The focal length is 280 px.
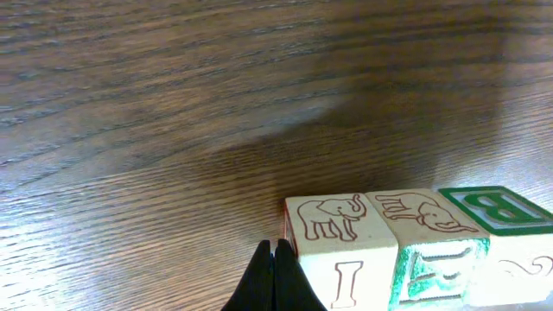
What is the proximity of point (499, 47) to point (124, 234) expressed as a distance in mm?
162

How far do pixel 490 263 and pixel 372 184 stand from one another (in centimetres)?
4.7

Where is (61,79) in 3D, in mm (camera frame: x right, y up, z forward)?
(-56, 20, 72)

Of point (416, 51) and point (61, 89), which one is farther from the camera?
point (416, 51)

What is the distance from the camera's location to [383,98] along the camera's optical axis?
10.6 cm

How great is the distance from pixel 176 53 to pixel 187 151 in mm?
30

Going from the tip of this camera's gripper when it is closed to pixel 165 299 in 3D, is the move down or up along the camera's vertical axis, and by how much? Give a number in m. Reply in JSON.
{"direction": "down", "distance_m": 0.022}

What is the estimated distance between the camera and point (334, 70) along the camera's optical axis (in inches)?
3.78

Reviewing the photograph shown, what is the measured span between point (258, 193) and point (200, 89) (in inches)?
1.67

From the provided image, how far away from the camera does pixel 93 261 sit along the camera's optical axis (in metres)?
0.093

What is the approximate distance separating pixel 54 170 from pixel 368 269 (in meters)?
0.096

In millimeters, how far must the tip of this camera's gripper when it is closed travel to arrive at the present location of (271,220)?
17

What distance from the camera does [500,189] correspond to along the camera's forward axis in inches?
4.47

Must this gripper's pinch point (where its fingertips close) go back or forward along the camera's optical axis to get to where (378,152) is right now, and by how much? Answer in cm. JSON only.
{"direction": "forward", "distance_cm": 2.0}

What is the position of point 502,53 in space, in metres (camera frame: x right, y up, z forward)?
(0.095, 0.043, 0.118)

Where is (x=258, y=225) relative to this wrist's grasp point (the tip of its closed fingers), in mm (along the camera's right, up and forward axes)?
(-6, 7, 13)

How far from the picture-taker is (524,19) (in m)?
0.115

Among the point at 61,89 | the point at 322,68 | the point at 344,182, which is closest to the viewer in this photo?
the point at 61,89

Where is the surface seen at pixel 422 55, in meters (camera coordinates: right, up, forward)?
(0.055, 0.038, 0.105)

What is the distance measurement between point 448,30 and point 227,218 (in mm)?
109

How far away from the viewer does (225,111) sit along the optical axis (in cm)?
8.9

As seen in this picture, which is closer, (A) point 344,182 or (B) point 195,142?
(B) point 195,142

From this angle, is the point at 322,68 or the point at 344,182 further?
the point at 344,182

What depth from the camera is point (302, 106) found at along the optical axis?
0.318 ft

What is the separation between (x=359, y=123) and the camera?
10.7 cm

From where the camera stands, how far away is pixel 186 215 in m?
0.097

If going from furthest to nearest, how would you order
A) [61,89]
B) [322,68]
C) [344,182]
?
[344,182]
[322,68]
[61,89]
